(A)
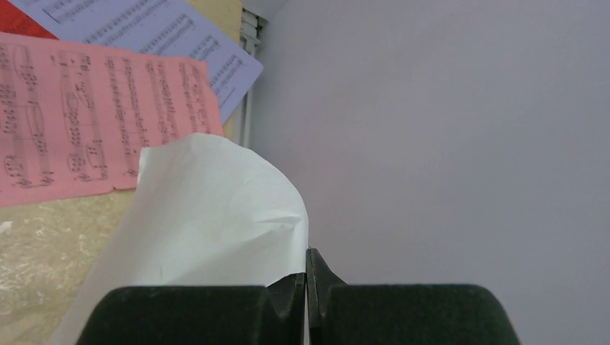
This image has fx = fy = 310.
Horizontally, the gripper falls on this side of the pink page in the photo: right
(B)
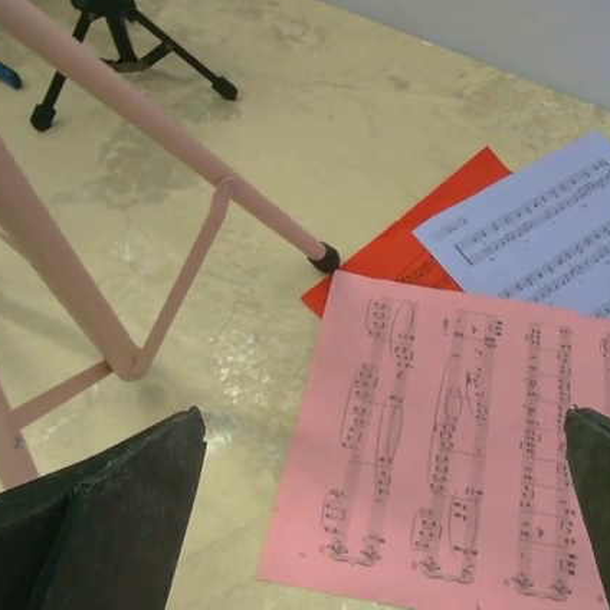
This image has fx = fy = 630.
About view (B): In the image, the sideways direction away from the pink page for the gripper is left.
